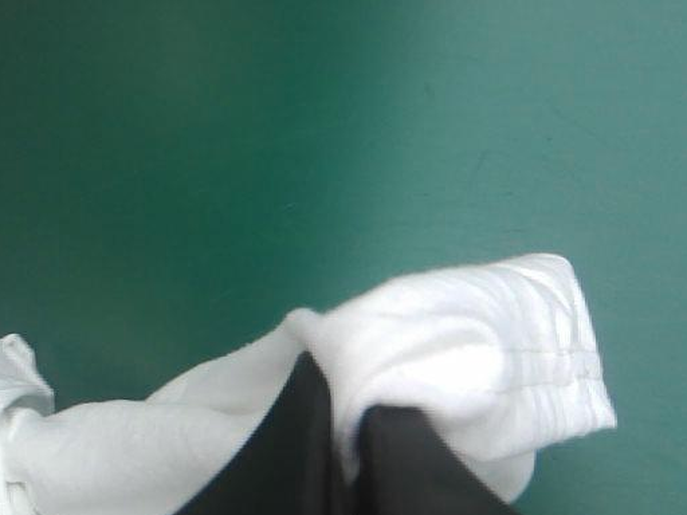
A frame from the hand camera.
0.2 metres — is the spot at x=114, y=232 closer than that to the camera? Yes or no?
no
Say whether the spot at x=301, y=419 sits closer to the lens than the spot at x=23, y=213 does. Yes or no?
yes
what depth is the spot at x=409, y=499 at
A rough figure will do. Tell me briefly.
Around 0.08 metres.
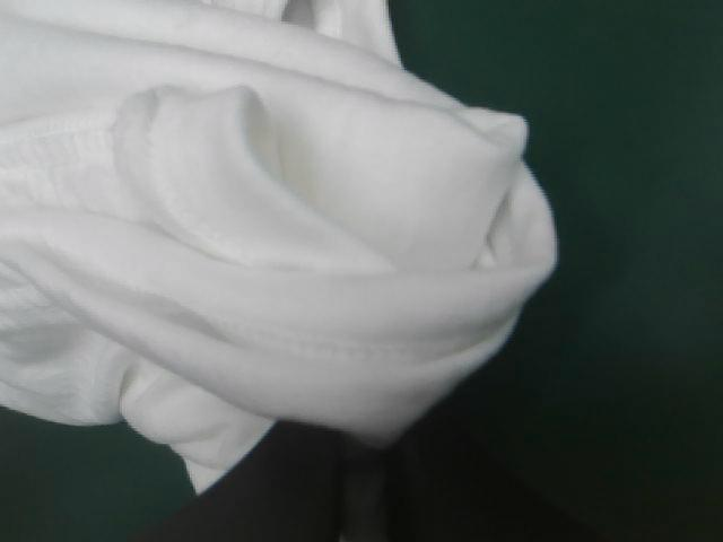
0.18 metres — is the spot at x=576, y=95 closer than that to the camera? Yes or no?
yes
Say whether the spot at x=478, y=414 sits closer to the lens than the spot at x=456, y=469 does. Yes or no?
no
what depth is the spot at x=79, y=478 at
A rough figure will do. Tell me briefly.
Around 0.22 metres.
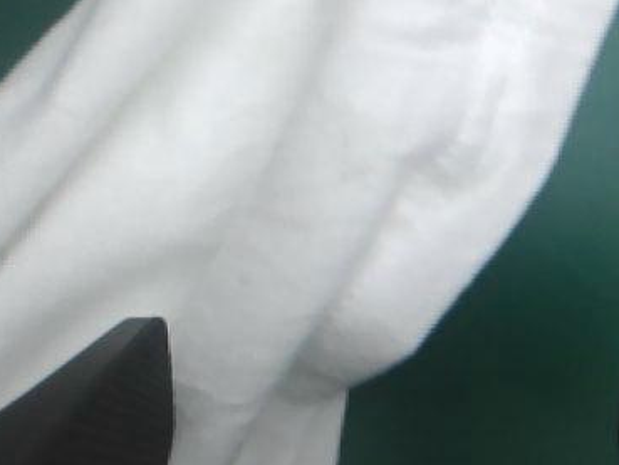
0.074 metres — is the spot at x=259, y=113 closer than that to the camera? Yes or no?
no
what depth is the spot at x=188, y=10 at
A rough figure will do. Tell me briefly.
Around 0.14 metres.
